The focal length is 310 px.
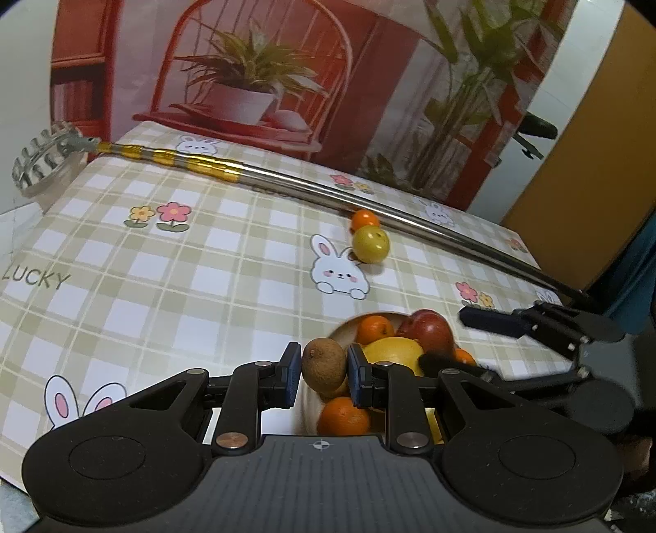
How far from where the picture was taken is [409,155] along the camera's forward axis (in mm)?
744

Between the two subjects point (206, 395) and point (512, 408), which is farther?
point (206, 395)

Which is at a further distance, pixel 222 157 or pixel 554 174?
pixel 554 174

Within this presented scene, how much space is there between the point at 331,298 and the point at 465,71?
675mm

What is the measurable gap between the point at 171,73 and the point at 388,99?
20.01 inches

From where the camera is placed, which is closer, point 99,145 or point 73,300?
point 73,300

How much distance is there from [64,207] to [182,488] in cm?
38.5

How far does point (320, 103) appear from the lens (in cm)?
62.8

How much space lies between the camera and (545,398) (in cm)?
12.2

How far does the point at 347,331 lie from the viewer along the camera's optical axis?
0.267 metres

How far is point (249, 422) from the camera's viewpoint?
66mm

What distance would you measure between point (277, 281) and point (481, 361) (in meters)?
0.263

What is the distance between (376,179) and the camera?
2.610 feet

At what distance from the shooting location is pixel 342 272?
1.164 ft

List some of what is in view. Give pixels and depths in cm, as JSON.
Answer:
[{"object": "brown fruit", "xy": [324, 365], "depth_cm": 13.4}, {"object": "yellow-green fruit", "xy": [370, 245], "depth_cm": 35.6}, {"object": "tablecloth", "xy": [172, 287], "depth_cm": 26.0}]

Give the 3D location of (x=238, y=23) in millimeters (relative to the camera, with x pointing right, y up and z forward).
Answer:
(-174, 524, 452)

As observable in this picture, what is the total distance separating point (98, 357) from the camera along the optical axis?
18.7 cm

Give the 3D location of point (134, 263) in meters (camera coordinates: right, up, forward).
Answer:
(-0.185, 0.012, 0.259)
